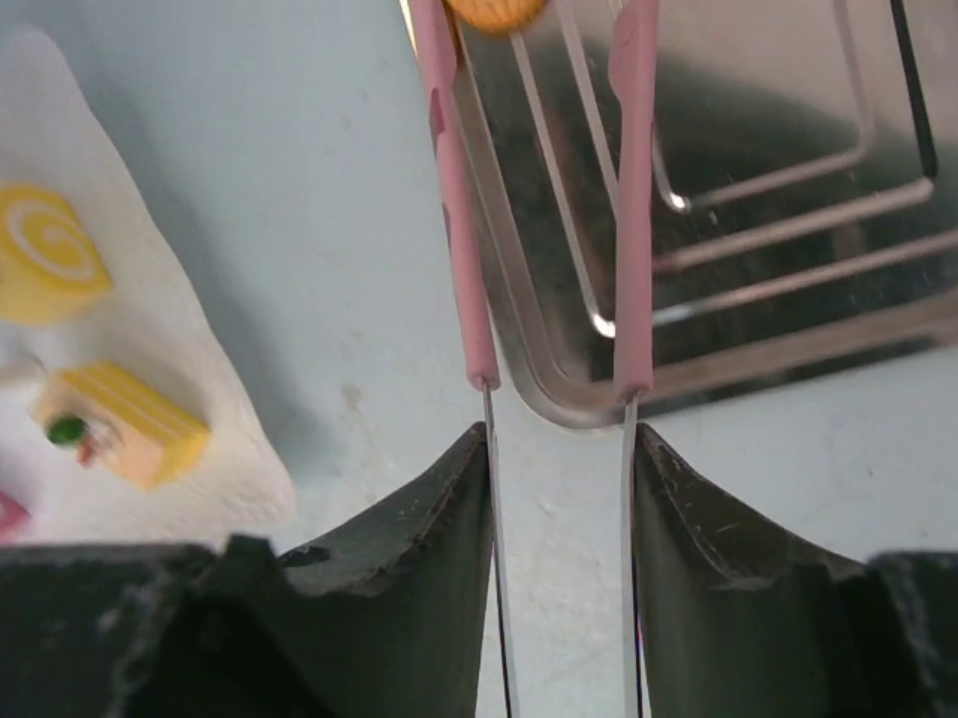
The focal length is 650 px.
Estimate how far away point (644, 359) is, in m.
0.14
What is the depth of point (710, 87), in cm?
27.0
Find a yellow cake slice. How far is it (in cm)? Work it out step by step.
Location: (124, 424)
Edge pixels: (93, 464), (147, 384)
Apparent size = √((147 - 93)² + (464 - 384)²) = 97 px
True size ≈ 4.3 cm
Depth = focal length · true size / apparent size = 650 · 4.3 / 97 = 28.8 cm
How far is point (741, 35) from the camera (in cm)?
26.6
